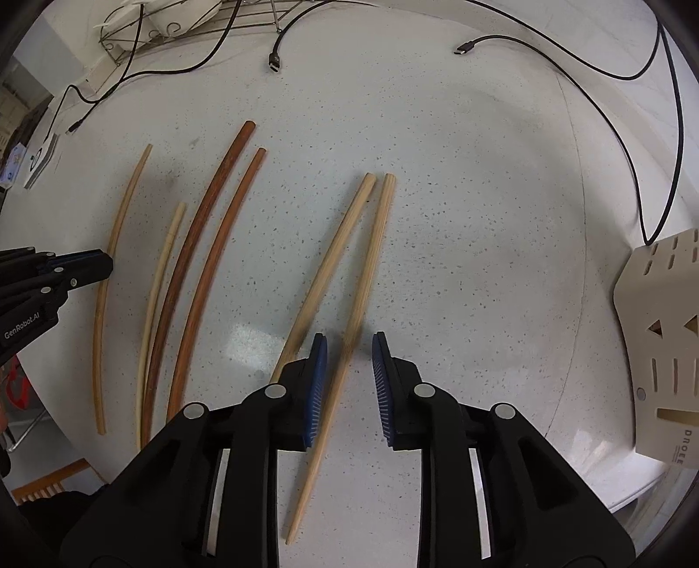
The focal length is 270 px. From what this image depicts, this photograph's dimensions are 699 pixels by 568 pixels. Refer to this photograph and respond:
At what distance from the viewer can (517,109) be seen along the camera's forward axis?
0.155 m

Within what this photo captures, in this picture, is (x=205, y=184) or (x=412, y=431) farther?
(x=205, y=184)

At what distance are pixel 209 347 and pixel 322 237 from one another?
0.288 ft

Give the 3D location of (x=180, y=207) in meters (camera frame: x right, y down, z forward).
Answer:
(-0.108, -0.044, 0.145)

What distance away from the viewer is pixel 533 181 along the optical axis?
0.472ft

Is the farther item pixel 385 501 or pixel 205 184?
pixel 205 184

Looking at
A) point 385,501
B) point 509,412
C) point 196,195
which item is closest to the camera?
point 509,412

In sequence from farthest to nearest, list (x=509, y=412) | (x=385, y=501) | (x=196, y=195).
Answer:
1. (x=196, y=195)
2. (x=385, y=501)
3. (x=509, y=412)

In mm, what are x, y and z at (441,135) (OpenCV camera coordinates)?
(61, -91, 150)

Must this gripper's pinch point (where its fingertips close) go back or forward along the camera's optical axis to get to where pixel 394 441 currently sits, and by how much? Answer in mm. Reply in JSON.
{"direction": "back", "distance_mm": 64}

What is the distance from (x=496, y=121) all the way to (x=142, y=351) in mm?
290

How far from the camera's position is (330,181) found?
145 millimetres

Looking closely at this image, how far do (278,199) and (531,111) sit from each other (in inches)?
8.58

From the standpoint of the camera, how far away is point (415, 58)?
0.164m

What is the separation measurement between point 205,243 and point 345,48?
0.193m

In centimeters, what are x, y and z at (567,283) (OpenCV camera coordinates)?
(14.4, 0.5, 13.2)

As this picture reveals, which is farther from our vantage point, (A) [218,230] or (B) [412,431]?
(A) [218,230]

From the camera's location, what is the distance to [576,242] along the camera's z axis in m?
0.137

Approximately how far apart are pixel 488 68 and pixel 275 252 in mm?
242

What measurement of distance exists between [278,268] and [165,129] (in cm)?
16.3

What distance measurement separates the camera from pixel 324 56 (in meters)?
0.165

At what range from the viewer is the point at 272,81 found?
16.2 centimetres

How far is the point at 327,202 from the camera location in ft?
0.469

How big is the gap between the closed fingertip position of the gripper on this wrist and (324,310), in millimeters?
23

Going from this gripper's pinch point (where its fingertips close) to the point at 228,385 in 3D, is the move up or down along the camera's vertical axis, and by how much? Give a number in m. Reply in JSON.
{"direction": "down", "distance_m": 0.023}

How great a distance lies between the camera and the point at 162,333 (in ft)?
0.427

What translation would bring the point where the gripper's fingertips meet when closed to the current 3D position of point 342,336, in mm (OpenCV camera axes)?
(-3, -7, 3)
